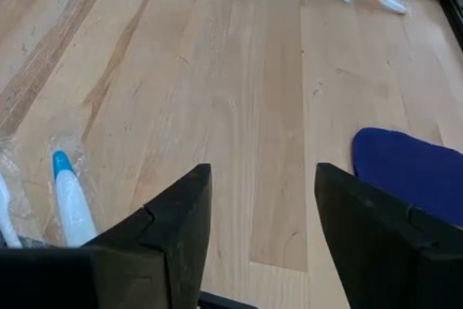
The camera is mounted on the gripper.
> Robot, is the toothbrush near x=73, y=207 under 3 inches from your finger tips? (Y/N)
N
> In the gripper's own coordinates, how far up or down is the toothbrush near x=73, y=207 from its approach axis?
down 1.8 inches
